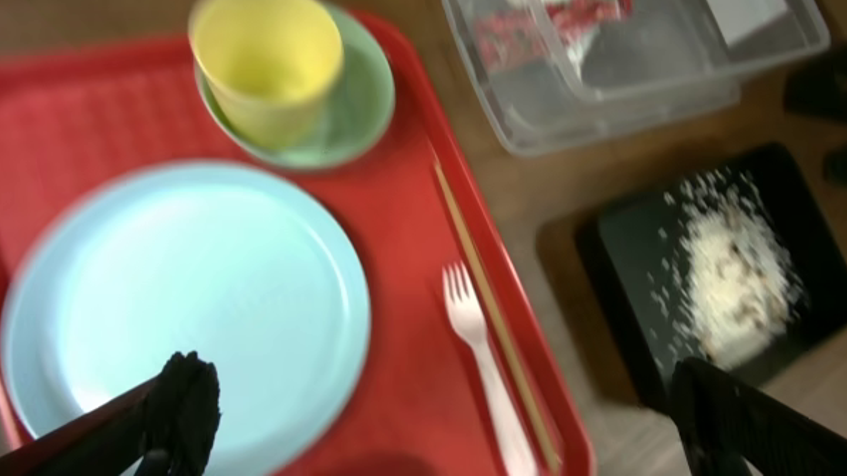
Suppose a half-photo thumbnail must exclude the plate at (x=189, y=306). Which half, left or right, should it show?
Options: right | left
right
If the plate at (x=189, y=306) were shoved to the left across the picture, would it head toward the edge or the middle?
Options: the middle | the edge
the edge
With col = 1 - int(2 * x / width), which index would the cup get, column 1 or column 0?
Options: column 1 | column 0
column 1
